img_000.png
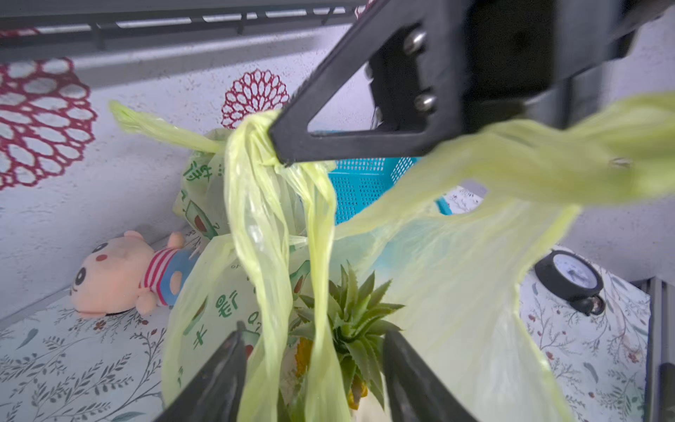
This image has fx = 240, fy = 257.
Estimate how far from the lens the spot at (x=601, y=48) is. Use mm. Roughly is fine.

64 mm

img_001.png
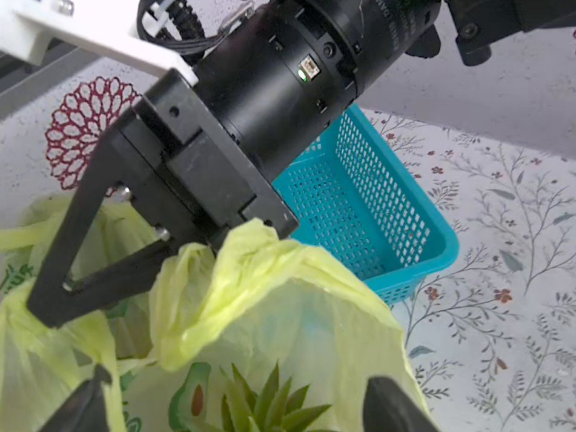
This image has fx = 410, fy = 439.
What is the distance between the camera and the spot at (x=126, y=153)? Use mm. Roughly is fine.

138 mm

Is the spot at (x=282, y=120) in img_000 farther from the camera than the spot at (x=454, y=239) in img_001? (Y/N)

N

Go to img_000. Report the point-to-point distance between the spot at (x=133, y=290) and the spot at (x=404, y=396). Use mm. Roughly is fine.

387 mm

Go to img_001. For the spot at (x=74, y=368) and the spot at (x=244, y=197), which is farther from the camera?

The spot at (x=74, y=368)

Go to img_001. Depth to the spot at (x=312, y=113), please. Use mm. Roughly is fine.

150 mm

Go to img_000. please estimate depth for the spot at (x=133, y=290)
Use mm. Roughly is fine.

329 mm

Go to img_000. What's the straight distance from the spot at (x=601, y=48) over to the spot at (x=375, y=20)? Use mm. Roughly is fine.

61 mm

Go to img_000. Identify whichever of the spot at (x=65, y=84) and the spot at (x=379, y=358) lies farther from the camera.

The spot at (x=65, y=84)

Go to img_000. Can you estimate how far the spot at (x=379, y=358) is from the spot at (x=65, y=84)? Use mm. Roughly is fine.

422 mm

